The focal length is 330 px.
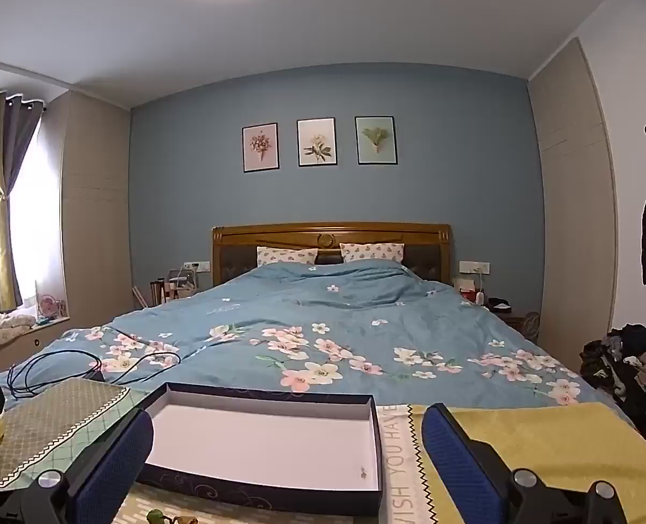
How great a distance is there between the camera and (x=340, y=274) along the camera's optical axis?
212.2cm

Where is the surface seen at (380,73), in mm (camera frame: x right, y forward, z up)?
(499, 2385, 1562)

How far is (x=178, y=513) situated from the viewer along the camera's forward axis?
207 mm

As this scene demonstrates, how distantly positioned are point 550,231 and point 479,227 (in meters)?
0.625

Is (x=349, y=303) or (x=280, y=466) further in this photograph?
(x=349, y=303)

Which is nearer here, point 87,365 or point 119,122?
point 87,365

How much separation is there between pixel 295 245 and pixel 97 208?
1.742 meters

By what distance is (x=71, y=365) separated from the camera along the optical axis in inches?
28.12

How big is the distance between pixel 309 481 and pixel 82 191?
2.833 metres

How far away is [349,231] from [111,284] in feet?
6.861

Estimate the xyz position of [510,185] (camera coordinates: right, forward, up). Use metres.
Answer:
(1.487, 2.287, 0.662)

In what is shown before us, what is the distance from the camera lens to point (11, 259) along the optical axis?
1669 millimetres

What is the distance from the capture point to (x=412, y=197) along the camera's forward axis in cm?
241.2

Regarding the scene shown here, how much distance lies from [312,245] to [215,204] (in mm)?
913

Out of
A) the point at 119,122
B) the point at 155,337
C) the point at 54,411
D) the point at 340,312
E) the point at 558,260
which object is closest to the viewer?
the point at 54,411

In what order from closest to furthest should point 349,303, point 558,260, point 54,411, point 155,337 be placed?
point 54,411, point 155,337, point 349,303, point 558,260

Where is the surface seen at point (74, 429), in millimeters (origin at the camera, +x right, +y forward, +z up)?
(-330, 305, -211)

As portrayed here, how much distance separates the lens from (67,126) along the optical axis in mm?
1915

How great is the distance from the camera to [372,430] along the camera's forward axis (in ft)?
1.175

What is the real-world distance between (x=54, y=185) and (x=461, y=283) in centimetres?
325.3

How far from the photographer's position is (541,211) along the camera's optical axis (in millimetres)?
2255

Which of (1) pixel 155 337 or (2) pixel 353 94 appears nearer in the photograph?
(1) pixel 155 337

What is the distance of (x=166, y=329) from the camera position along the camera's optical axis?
3.854 ft
